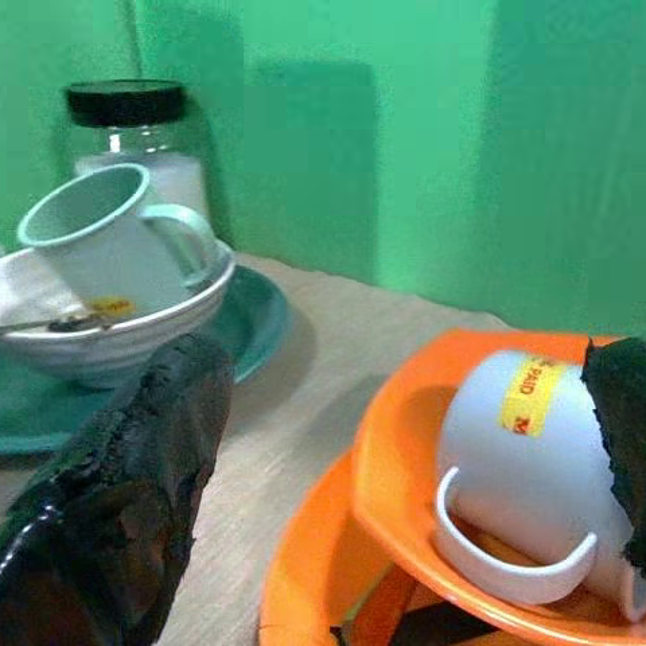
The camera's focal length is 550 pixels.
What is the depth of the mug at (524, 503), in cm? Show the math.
Physical size: about 8.4 cm
Edges: (476, 366), (558, 597)
Size in pixels = sqrt((558 - 476)^2 + (597 - 366)^2) = 245 px
Distance from the camera = focal length * physical size / size in pixels = 550 * 8.4 / 245 = 18.9 cm
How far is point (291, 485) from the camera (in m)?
0.27
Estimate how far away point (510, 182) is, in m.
0.35
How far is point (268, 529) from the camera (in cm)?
24.9
